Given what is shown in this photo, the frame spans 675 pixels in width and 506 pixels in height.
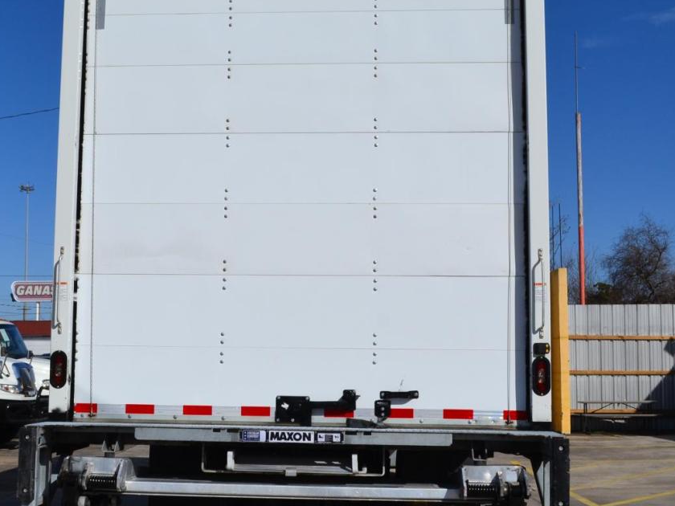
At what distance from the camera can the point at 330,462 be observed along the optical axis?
5.99 metres

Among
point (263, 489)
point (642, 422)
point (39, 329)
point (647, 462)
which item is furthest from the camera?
point (39, 329)

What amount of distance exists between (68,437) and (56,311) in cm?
72

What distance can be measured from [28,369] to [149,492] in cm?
1364

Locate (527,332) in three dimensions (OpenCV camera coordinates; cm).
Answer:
(106, 45, 602)

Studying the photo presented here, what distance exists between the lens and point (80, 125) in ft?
20.6

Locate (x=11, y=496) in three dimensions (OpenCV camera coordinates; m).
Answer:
(-3.90, 2.92, 12.64)

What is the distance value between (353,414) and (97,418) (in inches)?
58.0

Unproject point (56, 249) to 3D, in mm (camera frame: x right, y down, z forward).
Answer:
(-1624, -21, 6122)

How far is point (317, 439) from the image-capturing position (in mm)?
5733

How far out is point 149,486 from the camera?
5782 millimetres

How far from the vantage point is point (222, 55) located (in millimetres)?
6340

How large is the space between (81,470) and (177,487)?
0.54 metres

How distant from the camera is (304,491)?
5.73 m

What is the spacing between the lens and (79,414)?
20.0ft

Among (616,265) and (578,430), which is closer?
(578,430)

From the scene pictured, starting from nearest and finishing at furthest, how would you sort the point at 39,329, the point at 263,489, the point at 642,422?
the point at 263,489
the point at 642,422
the point at 39,329

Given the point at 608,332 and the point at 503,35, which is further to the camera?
the point at 608,332

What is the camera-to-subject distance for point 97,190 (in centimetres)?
626

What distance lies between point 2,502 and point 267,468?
23.6 ft

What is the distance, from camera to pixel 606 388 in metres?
23.8

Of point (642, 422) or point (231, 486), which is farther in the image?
point (642, 422)

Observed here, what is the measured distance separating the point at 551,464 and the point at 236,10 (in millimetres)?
3178
